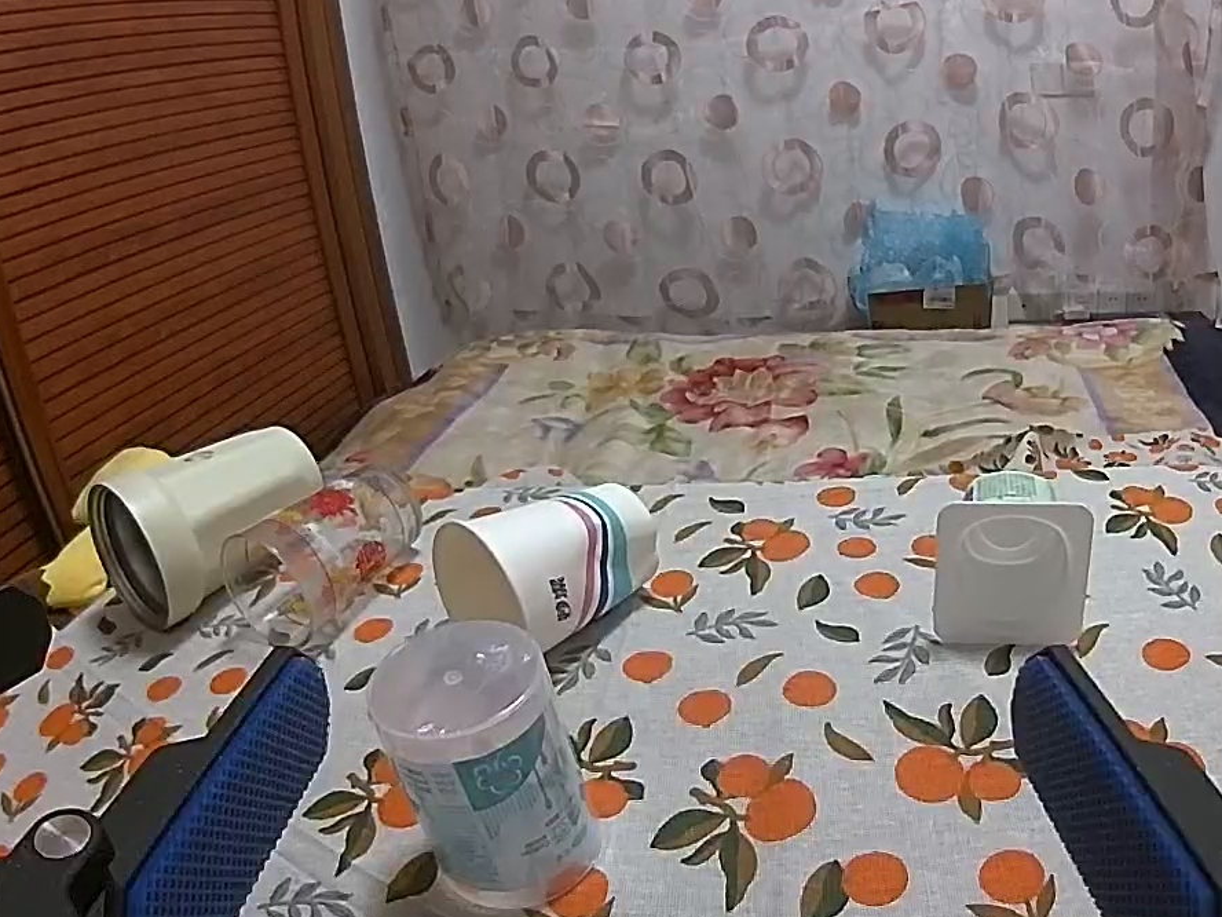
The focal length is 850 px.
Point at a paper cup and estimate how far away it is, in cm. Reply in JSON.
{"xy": [545, 562], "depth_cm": 34.1}
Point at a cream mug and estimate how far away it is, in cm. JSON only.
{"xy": [201, 521], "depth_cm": 41.3}
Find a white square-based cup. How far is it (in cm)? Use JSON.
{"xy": [1013, 576], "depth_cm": 31.6}
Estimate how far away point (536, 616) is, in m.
0.33
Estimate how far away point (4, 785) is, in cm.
29.0
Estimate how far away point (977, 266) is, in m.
1.97
